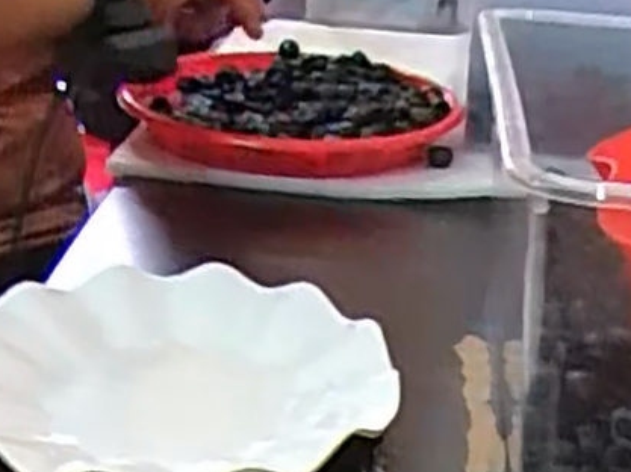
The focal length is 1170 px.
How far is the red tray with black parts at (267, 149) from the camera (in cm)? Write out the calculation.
Edge pixels: (120, 89), (458, 127)
Physical size ≈ 23.5 cm
Apparent size = √((458 − 120)² + (127 − 89)²) = 340 px
Distance = focal length × physical size ÷ apparent size = 1170 × 23.5 ÷ 340 = 80.9 cm
